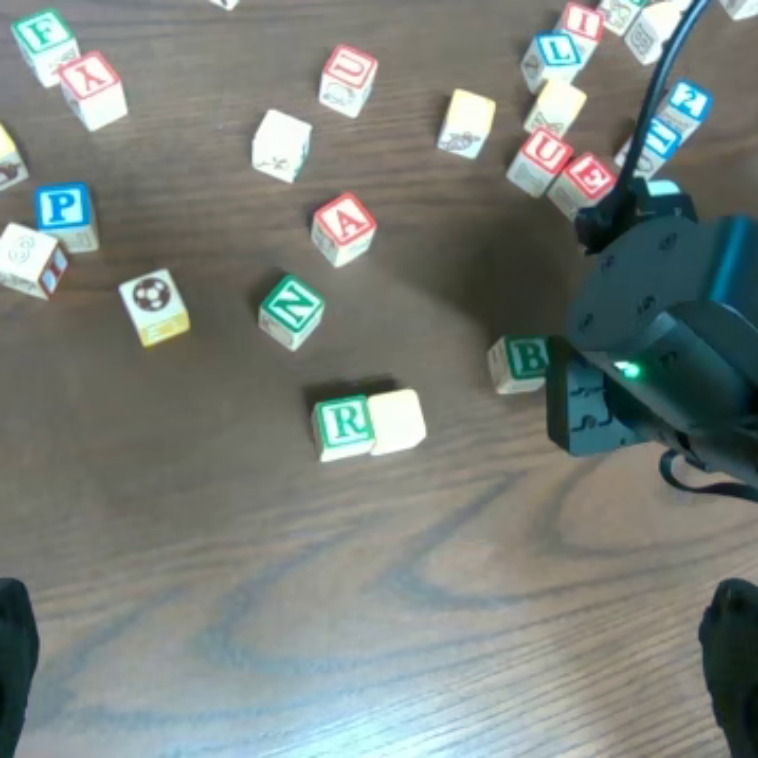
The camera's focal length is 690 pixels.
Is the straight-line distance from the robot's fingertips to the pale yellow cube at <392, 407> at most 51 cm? Yes.
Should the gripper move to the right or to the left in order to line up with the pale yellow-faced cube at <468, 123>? Right.
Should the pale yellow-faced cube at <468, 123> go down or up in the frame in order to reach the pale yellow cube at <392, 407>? Down.
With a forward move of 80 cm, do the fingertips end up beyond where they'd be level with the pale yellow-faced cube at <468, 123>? Yes.
